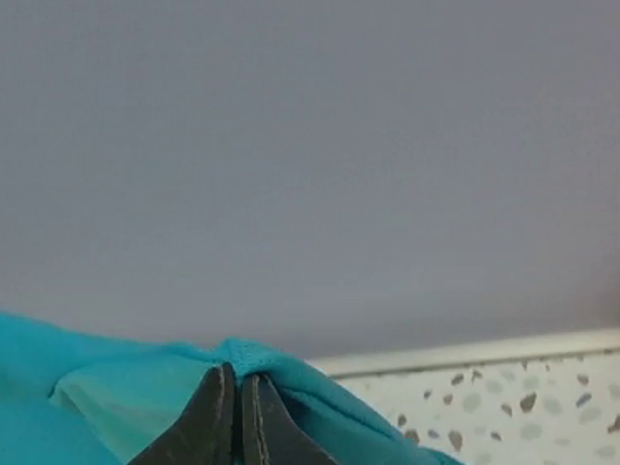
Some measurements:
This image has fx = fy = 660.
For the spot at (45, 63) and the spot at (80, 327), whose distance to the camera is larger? The spot at (80, 327)
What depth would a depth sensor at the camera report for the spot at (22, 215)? 22.2 inches
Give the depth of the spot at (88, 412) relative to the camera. 7.7 inches
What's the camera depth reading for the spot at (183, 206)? 21.5 inches
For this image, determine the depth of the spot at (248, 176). 20.4 inches
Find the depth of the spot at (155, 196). 21.2 inches
